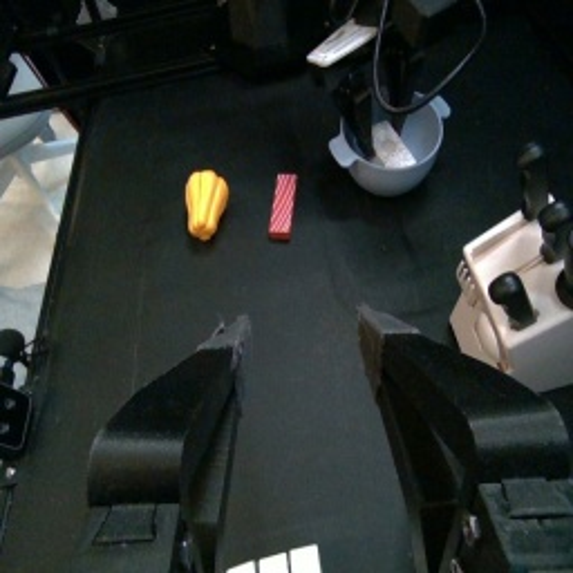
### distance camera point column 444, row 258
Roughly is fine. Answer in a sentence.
The distance from the camera to point column 444, row 258 is 0.40 metres.

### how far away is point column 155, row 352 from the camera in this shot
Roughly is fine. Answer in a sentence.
Relative to the camera, point column 155, row 352 sits at a depth of 0.39 metres.

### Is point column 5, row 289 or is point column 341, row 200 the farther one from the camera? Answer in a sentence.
Seen from the camera, of point column 5, row 289 and point column 341, row 200 the further one is point column 5, row 289.

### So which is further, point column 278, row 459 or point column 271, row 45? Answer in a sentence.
Of point column 278, row 459 and point column 271, row 45, the one farther from the camera is point column 271, row 45.

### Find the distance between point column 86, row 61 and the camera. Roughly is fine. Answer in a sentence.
From the viewpoint of this photo, point column 86, row 61 is 0.71 metres away.

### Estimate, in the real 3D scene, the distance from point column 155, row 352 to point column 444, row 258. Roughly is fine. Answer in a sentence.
The distance separating point column 155, row 352 and point column 444, row 258 is roughly 0.34 metres.

